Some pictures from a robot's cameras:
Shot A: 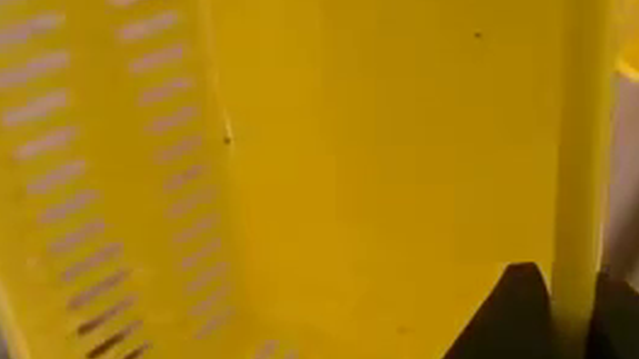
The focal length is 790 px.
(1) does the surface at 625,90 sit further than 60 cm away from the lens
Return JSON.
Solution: {"result": false}
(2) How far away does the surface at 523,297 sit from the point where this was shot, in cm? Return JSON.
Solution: {"result_cm": 9.0}
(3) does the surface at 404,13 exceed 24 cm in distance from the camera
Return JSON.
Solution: {"result": false}
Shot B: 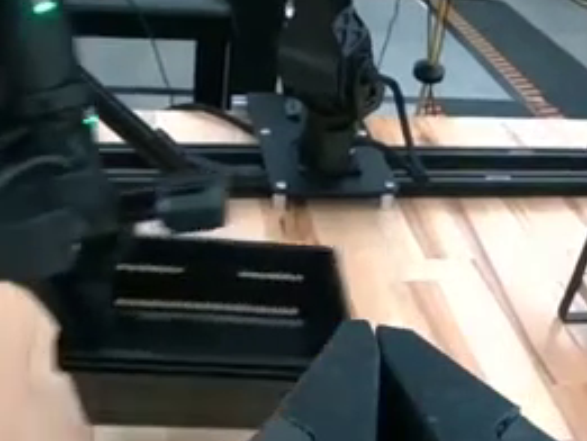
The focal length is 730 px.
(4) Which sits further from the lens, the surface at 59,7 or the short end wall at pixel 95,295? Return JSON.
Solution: {"result": "short end wall at pixel 95,295"}
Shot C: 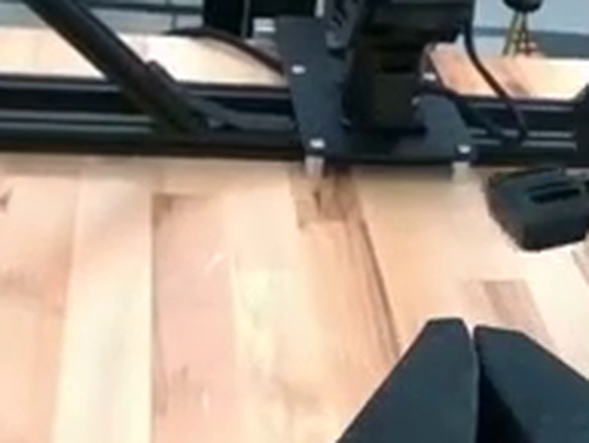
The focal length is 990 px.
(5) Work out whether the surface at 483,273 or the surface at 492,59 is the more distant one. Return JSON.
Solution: {"result": "surface at 492,59"}
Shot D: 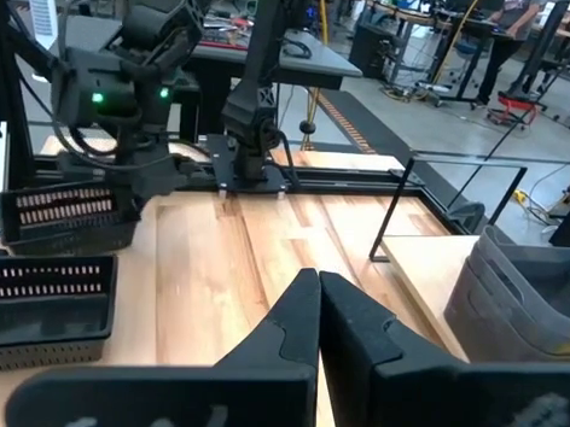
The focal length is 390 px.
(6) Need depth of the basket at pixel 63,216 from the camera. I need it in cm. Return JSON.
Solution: {"result_cm": 54.2}
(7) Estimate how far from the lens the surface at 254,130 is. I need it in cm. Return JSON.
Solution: {"result_cm": 63.6}
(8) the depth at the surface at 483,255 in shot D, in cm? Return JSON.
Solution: {"result_cm": 42.4}
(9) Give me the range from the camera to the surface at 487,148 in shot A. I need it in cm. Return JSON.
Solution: {"result_cm": 15.1}
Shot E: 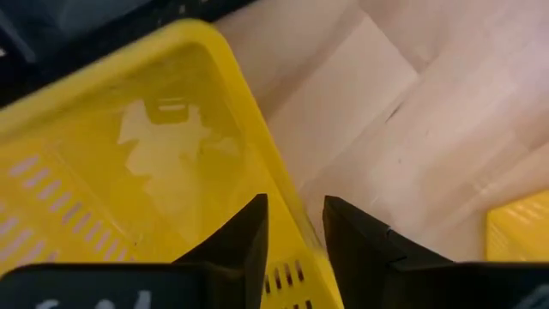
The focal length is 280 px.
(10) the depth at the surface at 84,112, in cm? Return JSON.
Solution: {"result_cm": 11.3}
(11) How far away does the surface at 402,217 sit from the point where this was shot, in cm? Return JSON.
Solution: {"result_cm": 16.9}
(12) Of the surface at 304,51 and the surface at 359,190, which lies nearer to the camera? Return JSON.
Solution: {"result": "surface at 304,51"}
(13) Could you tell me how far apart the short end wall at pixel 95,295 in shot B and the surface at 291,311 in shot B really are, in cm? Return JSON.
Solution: {"result_cm": 11.6}
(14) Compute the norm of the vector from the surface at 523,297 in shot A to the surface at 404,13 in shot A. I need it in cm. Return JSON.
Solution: {"result_cm": 7.5}
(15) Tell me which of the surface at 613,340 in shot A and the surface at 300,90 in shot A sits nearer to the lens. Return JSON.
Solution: {"result": "surface at 613,340 in shot A"}
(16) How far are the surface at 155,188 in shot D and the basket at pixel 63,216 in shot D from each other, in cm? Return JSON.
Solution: {"result_cm": 17.0}
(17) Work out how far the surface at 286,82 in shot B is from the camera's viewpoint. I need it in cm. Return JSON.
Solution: {"result_cm": 66.2}
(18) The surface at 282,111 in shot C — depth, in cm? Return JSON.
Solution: {"result_cm": 73.7}
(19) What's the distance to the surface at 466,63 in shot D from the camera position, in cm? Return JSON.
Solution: {"result_cm": 459.8}
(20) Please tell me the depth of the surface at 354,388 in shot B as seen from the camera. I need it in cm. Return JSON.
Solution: {"result_cm": 8.0}
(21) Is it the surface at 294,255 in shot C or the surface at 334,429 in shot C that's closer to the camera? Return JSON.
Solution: {"result": "surface at 334,429 in shot C"}
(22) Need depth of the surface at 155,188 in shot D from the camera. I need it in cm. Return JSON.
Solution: {"result_cm": 47.5}
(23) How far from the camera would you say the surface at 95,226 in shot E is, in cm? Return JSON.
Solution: {"result_cm": 13.3}
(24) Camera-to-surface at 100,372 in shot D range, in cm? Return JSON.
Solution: {"result_cm": 3.4}
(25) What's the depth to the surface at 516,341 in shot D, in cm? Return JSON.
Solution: {"result_cm": 38.2}
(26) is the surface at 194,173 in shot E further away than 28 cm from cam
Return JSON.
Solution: {"result": false}
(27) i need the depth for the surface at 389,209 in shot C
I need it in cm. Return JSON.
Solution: {"result_cm": 66.9}
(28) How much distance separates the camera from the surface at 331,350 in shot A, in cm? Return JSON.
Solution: {"result_cm": 20.0}
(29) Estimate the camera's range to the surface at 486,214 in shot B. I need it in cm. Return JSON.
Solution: {"result_cm": 72.2}
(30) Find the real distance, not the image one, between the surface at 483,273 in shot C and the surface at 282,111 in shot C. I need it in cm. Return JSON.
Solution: {"result_cm": 20.6}
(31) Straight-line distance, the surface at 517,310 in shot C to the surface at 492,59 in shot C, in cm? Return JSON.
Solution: {"result_cm": 32.3}
